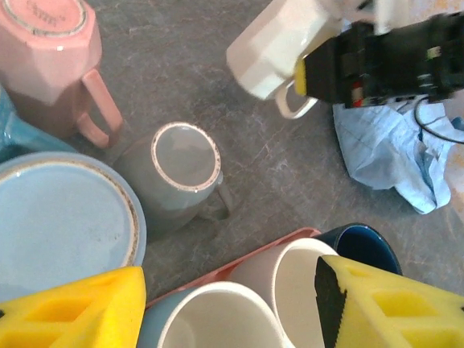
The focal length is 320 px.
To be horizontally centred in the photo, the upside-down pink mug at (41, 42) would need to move right.
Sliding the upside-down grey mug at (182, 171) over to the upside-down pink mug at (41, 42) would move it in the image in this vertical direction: up.
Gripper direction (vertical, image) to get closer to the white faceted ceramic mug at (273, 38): up.
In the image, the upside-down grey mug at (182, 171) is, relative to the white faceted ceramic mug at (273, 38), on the left.
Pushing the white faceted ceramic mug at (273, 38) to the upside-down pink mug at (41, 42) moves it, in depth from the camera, closer
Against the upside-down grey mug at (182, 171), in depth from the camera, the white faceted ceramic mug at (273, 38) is farther.
